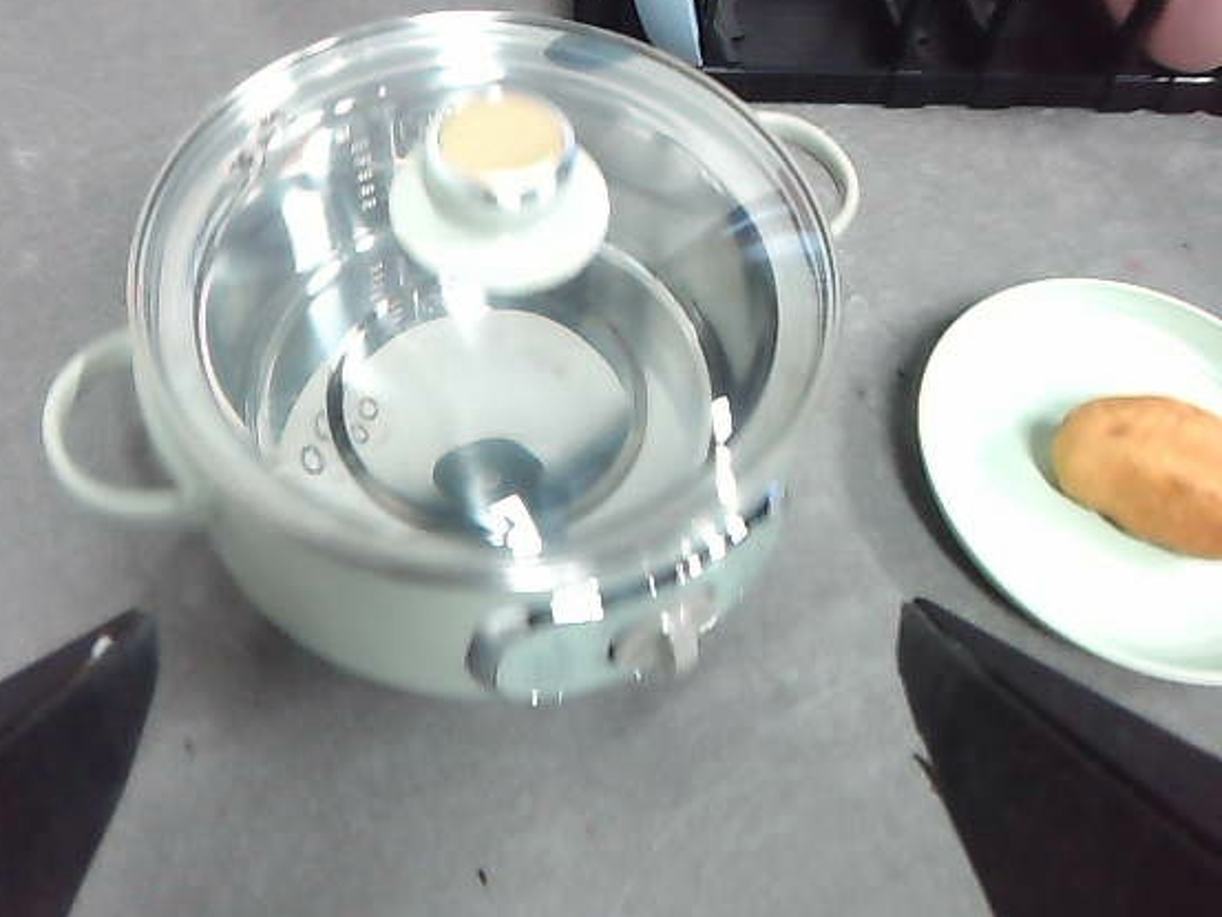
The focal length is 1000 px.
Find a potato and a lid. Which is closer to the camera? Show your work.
Potato: pixel (1136, 458), depth ≈ 43.0 cm
Lid: pixel (482, 279), depth ≈ 30.7 cm
Depths: 30.7 < 43.0
Closer: lid
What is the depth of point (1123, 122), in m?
0.608
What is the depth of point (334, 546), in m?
0.289
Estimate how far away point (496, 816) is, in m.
0.384
